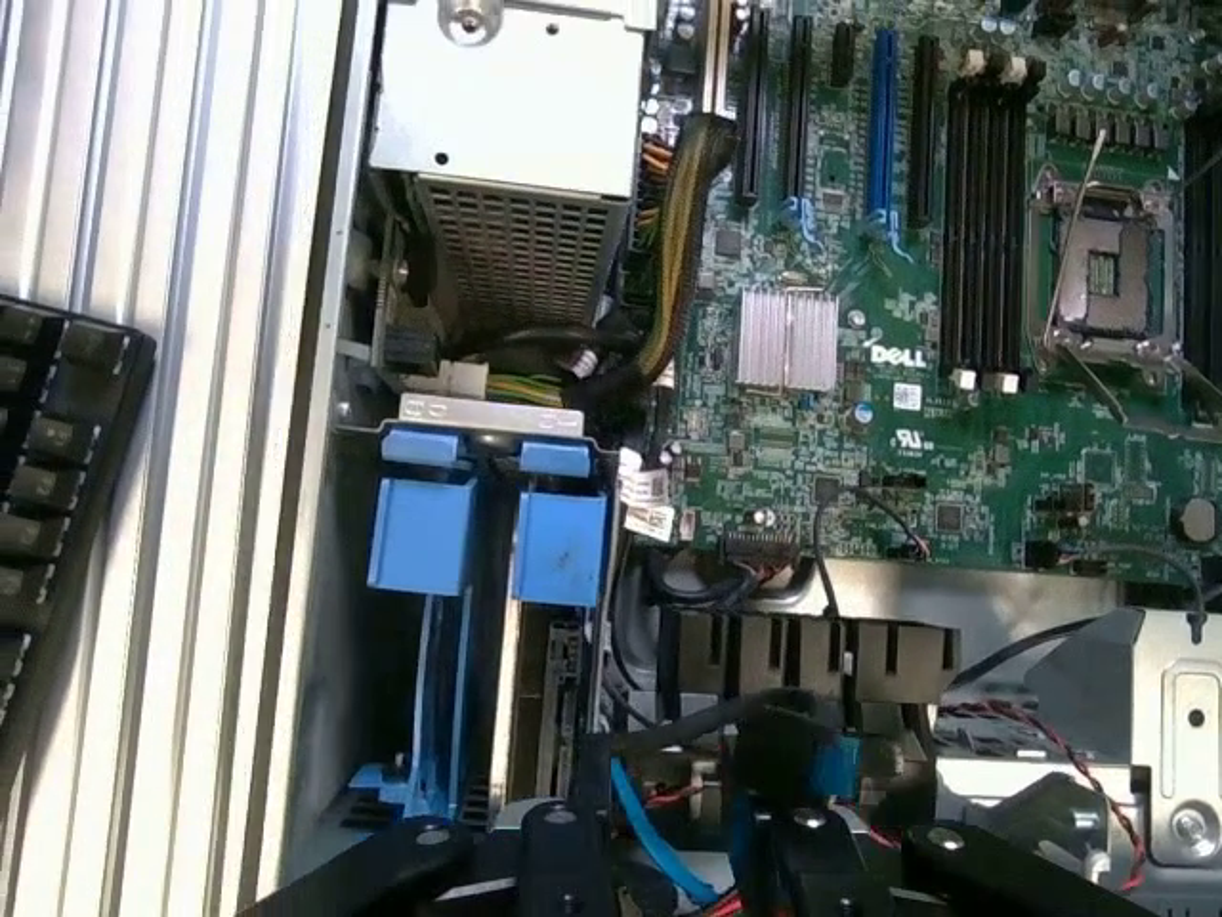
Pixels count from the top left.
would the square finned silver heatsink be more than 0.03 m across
Yes.

